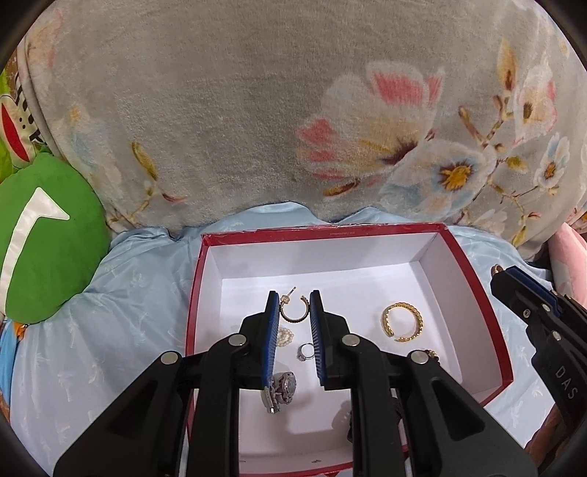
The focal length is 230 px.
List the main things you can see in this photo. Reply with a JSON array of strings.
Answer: ["open box", "gold hoops", "small ring-shaped item", "silvery item", "black gripper fingers", "floral cushion or sofa back", "light blue cloth", "green cushion", "pink fabric item"]
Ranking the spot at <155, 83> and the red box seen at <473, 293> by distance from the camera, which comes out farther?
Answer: The red box seen at <473, 293>.
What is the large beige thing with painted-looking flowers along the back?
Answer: A floral sofa back or cushion
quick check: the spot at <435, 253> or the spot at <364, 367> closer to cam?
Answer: The spot at <364, 367>.
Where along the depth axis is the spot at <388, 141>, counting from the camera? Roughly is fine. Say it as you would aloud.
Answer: Twenty-five centimetres.
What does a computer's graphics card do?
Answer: It produces the images that are shown on the screen.
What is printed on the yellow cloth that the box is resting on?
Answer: The cloth under the box is light blue, not yellow, and it has a faint pale pattern.
